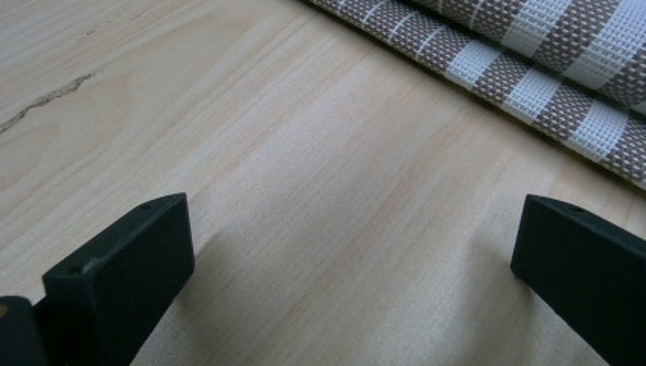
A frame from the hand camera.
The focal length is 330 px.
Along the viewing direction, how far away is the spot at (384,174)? about 11.2cm
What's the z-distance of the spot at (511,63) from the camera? about 11.6cm
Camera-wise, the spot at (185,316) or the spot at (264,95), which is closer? the spot at (185,316)
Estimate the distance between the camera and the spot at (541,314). about 9.3cm
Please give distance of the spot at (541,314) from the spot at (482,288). about 1.7cm
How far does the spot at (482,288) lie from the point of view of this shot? about 9.6cm
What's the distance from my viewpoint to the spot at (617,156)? about 10.2cm
